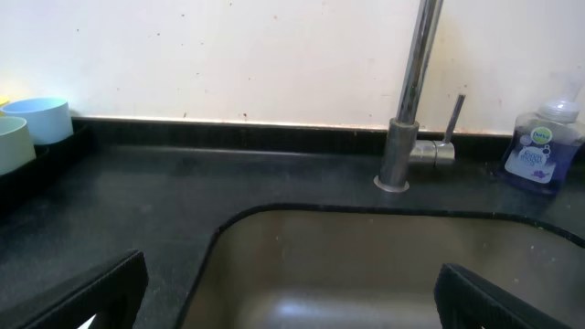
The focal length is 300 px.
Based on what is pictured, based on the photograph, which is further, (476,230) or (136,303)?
(476,230)

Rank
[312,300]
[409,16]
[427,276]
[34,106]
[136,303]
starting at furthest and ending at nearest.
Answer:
[34,106] > [409,16] > [427,276] > [312,300] > [136,303]

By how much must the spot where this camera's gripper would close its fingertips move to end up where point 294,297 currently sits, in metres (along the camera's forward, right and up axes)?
(0.203, 0.003, -0.096)

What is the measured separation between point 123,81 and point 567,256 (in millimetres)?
632

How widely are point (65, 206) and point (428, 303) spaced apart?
429 mm

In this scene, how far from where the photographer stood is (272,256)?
1.142 ft

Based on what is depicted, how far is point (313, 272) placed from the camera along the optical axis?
12.89 inches

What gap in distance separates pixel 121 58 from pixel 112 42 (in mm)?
24

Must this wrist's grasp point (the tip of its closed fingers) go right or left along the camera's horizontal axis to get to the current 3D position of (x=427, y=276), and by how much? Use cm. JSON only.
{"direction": "right", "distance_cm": 14.8}

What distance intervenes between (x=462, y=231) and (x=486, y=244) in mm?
31

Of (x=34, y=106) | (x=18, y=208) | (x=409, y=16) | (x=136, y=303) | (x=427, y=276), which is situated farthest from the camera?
(x=34, y=106)

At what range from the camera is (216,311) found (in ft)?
0.902

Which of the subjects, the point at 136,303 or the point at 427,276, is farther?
the point at 427,276

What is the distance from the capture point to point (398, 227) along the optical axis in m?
0.374

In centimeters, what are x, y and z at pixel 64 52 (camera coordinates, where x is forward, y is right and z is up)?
(44.6, -34.0, 17.3)

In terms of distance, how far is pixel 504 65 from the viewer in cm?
43.8

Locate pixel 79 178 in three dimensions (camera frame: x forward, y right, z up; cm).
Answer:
(41.8, -29.8, -1.6)

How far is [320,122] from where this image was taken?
48.3cm

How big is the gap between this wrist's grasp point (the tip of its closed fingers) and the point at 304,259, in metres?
0.258

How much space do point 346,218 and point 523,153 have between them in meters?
0.274

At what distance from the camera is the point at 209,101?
473mm

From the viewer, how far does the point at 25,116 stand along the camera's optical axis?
1.308 feet

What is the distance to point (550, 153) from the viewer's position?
39.8 centimetres

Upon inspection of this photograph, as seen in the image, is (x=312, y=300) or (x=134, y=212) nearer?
(x=312, y=300)

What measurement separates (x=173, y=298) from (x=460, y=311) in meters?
0.239

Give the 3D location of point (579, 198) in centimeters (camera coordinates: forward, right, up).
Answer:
(40.3, 39.1, -4.2)

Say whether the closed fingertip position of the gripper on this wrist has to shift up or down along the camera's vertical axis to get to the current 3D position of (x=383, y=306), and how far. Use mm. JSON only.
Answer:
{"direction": "down", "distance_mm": 100}
